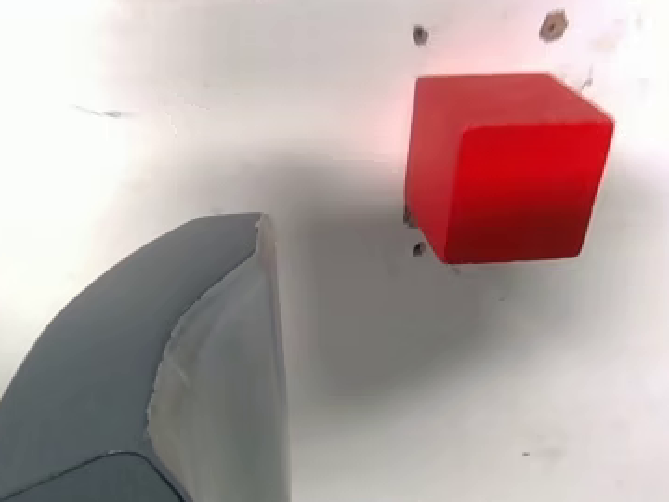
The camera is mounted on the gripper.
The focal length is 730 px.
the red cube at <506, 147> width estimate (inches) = 2.1
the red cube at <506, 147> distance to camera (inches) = 7.0
